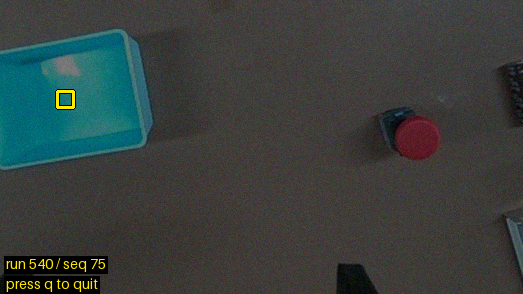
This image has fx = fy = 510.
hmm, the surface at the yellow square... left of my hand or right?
Left!
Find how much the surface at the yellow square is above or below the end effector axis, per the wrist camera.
Move 15 mm up.
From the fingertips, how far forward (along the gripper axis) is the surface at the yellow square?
I'd say 368 mm.
